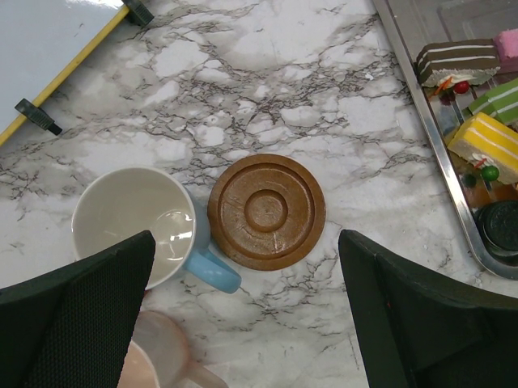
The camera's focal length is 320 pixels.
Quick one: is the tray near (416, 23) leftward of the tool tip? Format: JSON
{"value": false}
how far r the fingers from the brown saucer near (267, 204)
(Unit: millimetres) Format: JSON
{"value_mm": 151}
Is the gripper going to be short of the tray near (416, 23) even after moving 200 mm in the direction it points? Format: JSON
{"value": true}
